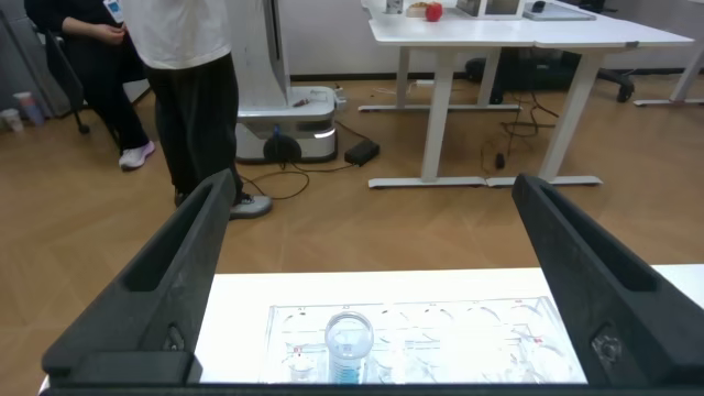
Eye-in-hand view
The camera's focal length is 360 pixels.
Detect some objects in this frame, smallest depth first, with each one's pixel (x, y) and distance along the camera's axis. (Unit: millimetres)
1. white desk: [231, 344], 341 mm
2. clear plastic tray: [524, 340], 343 mm
3. white desk: [457, 32], 1398 mm
4. gray shoe: [250, 207], 1551 mm
5. black office chair: [59, 67], 1686 mm
6. white robot base: [309, 120], 1842 mm
7. white sneaker: [134, 158], 1938 mm
8. black power adapter: [366, 150], 1979 mm
9. white desk: [679, 97], 2542 mm
10. black office chair: [518, 69], 2739 mm

